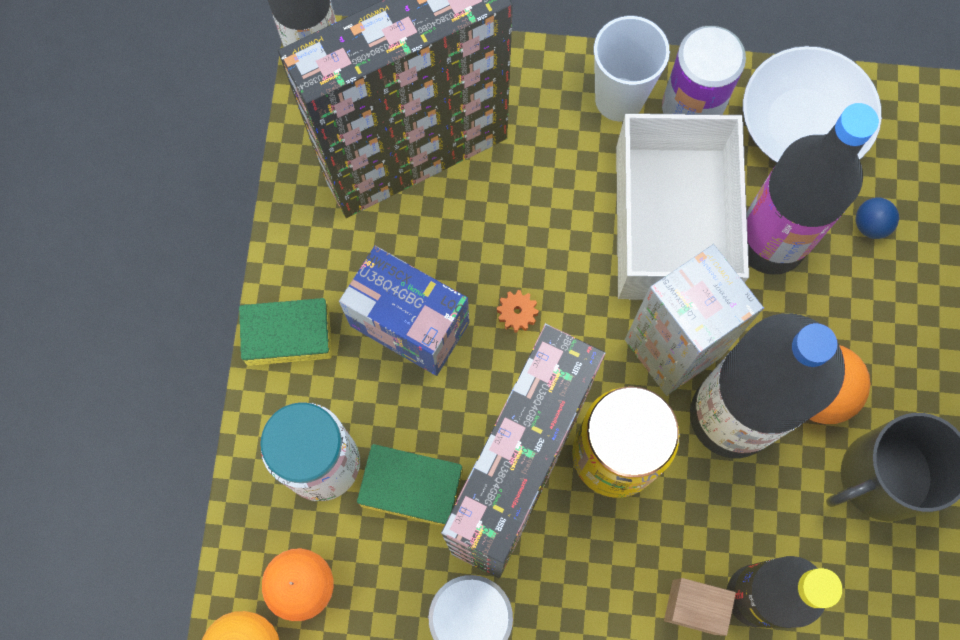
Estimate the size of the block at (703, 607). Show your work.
Actual size ≈ 5.7 cm
Edges: (669, 598), (730, 615)
Size in pixels = √((730 − 669)² + (615 − 598)²) = 63 px
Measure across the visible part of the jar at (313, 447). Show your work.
Actual size ≈ 7.2 cm
Edges: (281, 481), (339, 422)
Size in pixels = √((339 − 281)² + (481 − 422)²) = 83 px
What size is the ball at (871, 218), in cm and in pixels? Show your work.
Actual size ≈ 4.1 cm
Edges: (856, 218), (898, 218)
Size in pixels = 898 − 856 = 42 px
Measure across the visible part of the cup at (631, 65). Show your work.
Actual size ≈ 10.0 cm
Edges: (631, 16), (631, 113)
Size in pixels = 113 − 16 = 97 px
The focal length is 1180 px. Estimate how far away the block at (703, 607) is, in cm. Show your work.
Depth = focal length × actual size / size in pixels = 1180 × 5.7 / 63 = 106.8 cm
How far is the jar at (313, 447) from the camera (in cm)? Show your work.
Depth = focal length × actual size / size in pixels = 1180 × 7.2 / 83 = 102.4 cm
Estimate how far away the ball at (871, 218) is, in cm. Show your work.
Depth = focal length × actual size / size in pixels = 1180 × 4.1 / 42 = 115.2 cm
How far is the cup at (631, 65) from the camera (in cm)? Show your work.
Depth = focal length × actual size / size in pixels = 1180 × 10.0 / 97 = 121.6 cm
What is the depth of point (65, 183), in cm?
189.5
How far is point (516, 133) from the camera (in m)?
1.263
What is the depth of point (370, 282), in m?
1.120
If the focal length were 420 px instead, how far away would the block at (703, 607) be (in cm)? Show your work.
Depth = focal length × actual size / size in pixels = 420 × 5.7 / 63 = 38.0 cm
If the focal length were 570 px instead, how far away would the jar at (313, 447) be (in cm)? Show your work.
Depth = focal length × actual size / size in pixels = 570 × 7.2 / 83 = 49.4 cm
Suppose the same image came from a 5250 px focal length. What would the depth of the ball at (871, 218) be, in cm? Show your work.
Depth = focal length × actual size / size in pixels = 5250 × 4.1 / 42 = 512.5 cm
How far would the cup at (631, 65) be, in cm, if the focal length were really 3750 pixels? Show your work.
Depth = focal length × actual size / size in pixels = 3750 × 10.0 / 97 = 386.6 cm
